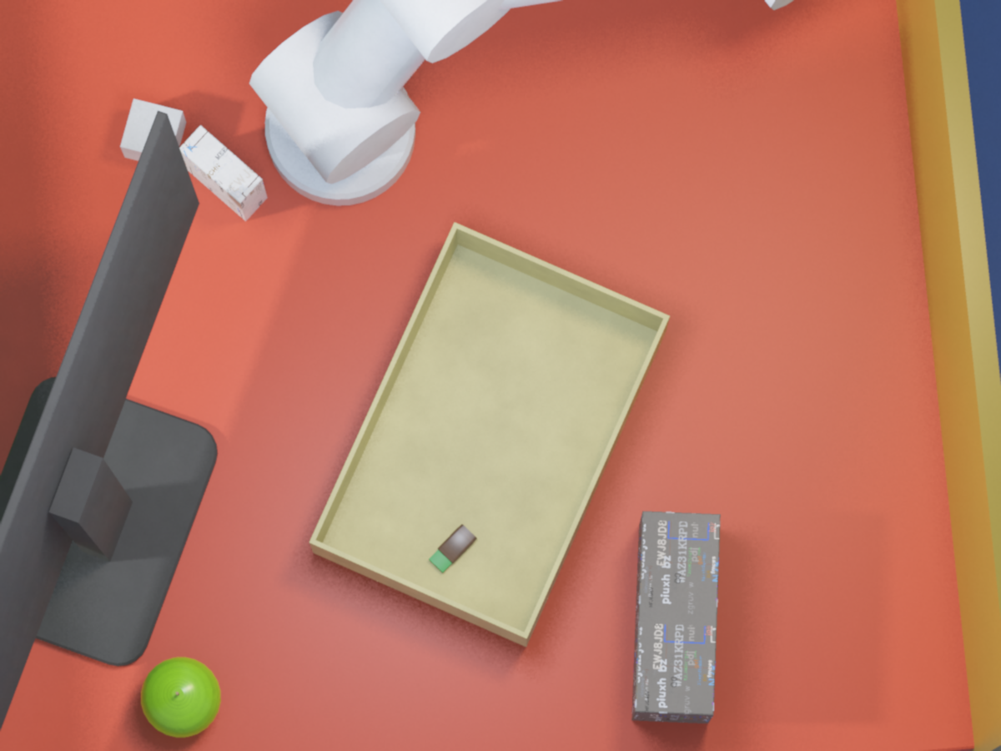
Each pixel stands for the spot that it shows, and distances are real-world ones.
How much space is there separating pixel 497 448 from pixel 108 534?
34.8cm

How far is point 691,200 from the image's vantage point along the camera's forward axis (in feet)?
11.840

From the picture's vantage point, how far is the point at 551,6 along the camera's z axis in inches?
143.17

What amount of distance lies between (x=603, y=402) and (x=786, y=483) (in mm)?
172

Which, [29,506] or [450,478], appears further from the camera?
[450,478]

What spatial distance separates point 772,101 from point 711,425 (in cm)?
29.2

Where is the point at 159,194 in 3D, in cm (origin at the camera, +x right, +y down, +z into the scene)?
(-27.0, -14.4, 328.4)

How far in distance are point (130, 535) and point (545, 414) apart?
371 millimetres

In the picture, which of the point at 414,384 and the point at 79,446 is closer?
the point at 79,446

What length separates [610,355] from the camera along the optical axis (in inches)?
141.10

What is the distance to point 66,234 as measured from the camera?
3604 mm

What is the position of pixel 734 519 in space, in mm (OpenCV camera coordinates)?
(201, 124, 3564)

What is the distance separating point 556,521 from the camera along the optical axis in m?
3.561

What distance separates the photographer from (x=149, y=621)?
3.540 metres

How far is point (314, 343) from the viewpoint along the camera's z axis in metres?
3.589

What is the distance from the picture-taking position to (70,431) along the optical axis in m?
3.259

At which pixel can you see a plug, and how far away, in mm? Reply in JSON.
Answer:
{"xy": [453, 548], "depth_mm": 3550}

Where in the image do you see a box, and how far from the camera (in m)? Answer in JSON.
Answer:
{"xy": [676, 617], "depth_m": 3.455}
